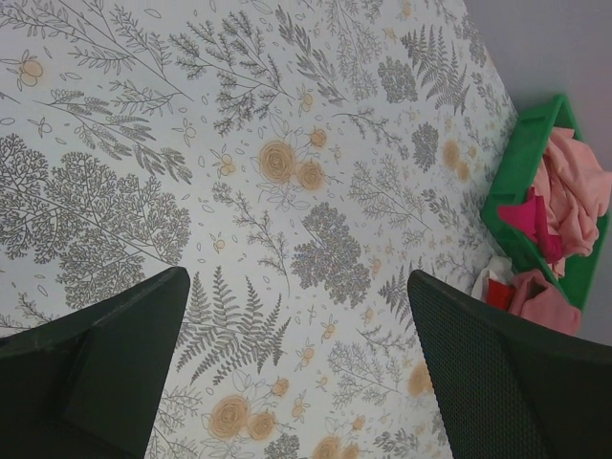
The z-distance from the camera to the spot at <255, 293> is 345 mm.
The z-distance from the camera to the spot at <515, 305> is 522 mm.
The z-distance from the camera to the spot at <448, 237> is 530 mm.
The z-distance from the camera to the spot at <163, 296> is 125 mm.
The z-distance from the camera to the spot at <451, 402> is 107 mm.
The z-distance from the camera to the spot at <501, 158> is 601 mm.
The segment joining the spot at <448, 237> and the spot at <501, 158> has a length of 186 mm.
